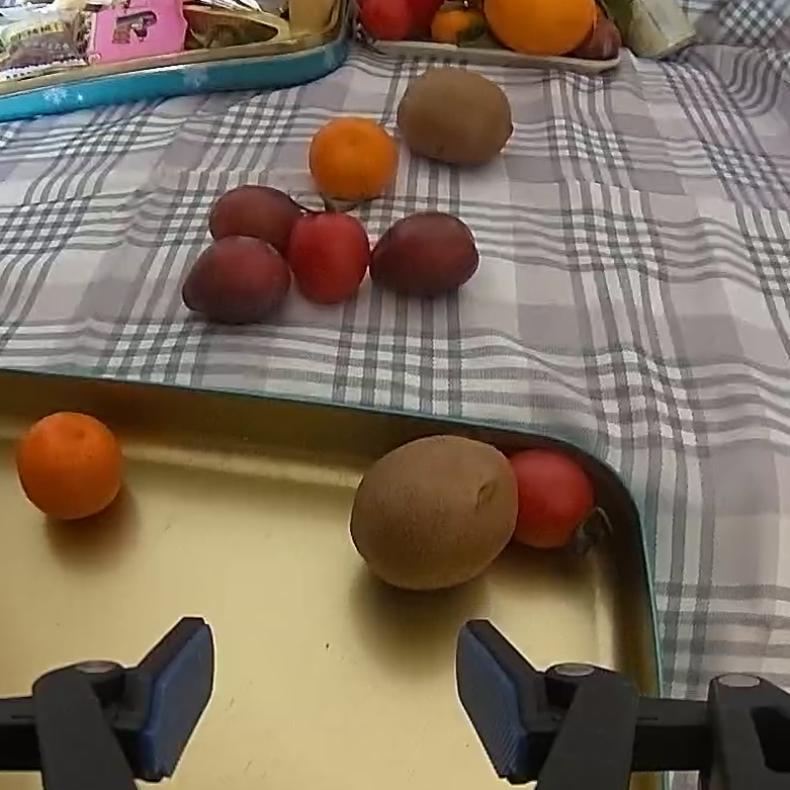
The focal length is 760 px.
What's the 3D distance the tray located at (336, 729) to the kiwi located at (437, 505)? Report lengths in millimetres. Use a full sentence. The direct distance between the tray located at (336, 729) and the kiwi located at (437, 505) works out to 76 mm.
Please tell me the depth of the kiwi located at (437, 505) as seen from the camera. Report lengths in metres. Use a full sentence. The depth of the kiwi located at (437, 505) is 0.227 m.
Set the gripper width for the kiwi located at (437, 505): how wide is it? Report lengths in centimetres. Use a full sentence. The span of the kiwi located at (437, 505) from edge to edge is 5.2 cm.
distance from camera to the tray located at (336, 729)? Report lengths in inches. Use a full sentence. Measured from the camera, the tray located at (336, 729) is 8.8 in away.
